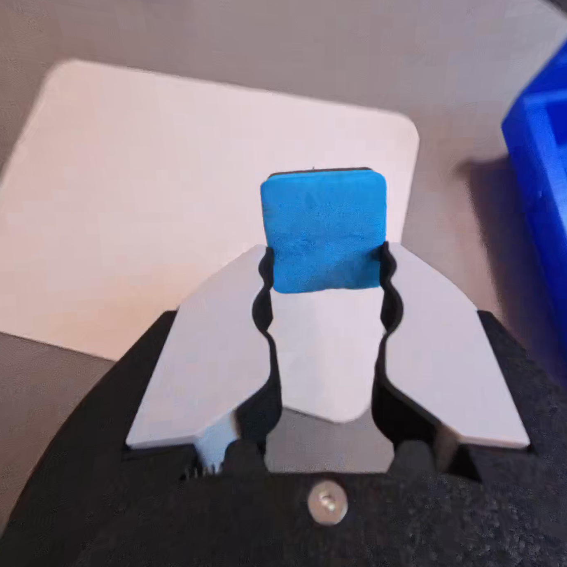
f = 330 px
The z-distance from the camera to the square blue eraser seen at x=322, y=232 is 13.2 cm.
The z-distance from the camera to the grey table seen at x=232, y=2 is 29.6 cm.
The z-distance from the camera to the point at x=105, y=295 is 26.4 cm.
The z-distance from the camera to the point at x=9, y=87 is 31.9 cm.
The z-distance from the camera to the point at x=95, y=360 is 25.6 cm.
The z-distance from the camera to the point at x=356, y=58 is 26.4 cm.
